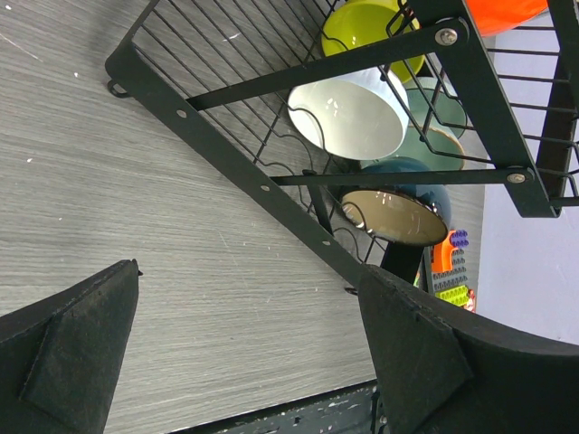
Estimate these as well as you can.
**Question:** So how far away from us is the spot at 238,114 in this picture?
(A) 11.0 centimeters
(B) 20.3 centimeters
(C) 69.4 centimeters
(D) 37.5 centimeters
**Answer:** (D) 37.5 centimeters

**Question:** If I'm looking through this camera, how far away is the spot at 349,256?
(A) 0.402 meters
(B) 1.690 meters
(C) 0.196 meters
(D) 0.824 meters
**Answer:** (A) 0.402 meters

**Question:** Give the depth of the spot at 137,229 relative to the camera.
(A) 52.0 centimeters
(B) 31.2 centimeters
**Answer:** (B) 31.2 centimeters

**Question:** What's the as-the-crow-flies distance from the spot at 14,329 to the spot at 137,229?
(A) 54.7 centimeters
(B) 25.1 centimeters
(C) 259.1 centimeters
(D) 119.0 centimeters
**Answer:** (B) 25.1 centimeters

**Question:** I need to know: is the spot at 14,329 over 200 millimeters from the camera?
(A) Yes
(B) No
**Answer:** (B) No

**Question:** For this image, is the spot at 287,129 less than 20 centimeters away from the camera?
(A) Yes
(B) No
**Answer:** (B) No

